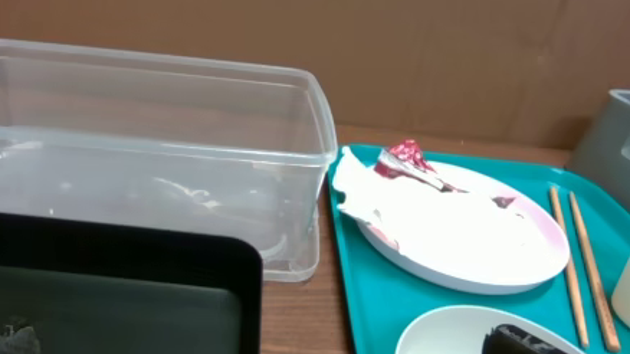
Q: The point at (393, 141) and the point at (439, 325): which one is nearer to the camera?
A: The point at (439, 325).
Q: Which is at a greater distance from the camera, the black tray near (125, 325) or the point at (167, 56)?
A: The point at (167, 56).
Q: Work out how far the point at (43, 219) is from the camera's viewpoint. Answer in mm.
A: 295 millimetres.
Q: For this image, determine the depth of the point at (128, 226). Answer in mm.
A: 303 millimetres.
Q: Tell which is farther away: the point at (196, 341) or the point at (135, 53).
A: The point at (135, 53).
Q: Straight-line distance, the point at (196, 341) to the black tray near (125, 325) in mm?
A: 47 millimetres.
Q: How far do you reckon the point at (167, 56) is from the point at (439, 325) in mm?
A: 335 millimetres.
